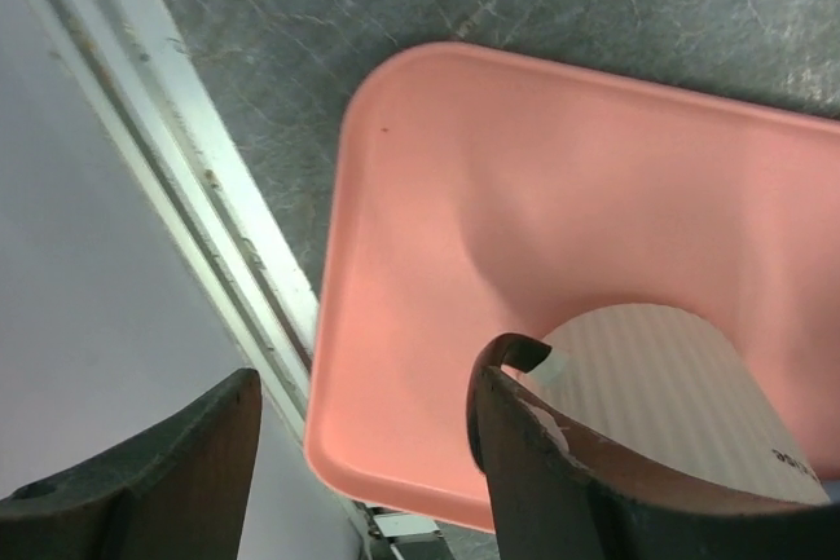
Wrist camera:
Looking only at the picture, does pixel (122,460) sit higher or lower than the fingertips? Pixel (122,460) is lower in the picture.
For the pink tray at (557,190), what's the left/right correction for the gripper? 0.066 meters right to line up with the pink tray at (557,190).
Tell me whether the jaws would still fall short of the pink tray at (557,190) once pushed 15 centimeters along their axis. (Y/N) N
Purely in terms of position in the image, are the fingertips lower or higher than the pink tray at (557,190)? In the image, the fingertips appear lower than the pink tray at (557,190).
